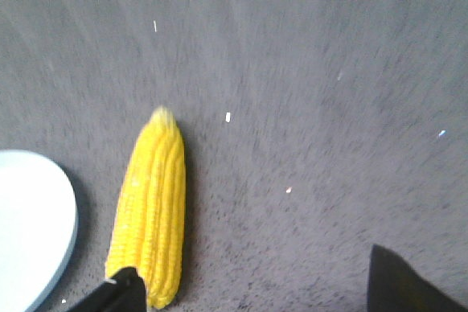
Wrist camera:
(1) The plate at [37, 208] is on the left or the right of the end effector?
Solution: left
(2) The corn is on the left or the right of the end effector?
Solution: left
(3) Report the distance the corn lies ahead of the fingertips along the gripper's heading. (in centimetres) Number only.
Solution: 15.4
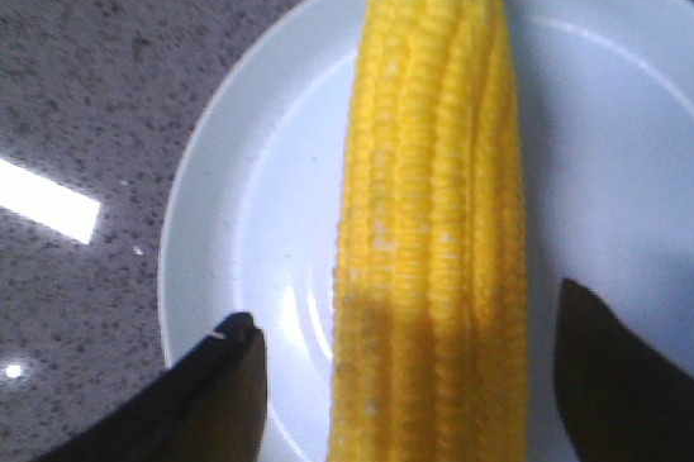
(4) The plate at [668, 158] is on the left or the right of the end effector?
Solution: right
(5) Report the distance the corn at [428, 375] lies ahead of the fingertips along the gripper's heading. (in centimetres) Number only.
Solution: 1.1
